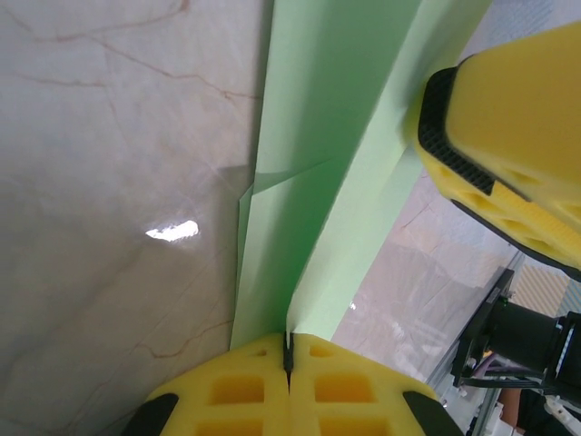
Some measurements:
Query: Tell me the distance from the viewpoint to the point at (271, 58). In mm, please. A rough figure will do.
Result: Its depth is about 63 mm.
Query: Tell me the distance from the viewpoint to the point at (552, 232). In mm, please. A rough figure will do.
Result: Its depth is about 78 mm.
Query: Tell me the distance from the viewpoint to the point at (367, 137). In mm, please. A rough figure will do.
Result: Its depth is about 72 mm.
Query: Tell me the distance from the viewpoint to the point at (535, 339). In mm, please. A rough figure will do.
Result: Its depth is about 373 mm.
Query: Tell me the distance from the viewpoint to the point at (225, 116). In mm, please. A rough figure will do.
Result: Its depth is about 61 mm.
Query: Tell me the distance from the viewpoint to the point at (310, 160). In mm, please. A rough figure will do.
Result: Its depth is about 73 mm.
Query: Tell me the distance from the camera to the point at (61, 389). In mm, please. A rough figure will do.
Result: The camera is 52 mm from the point at (61, 389).
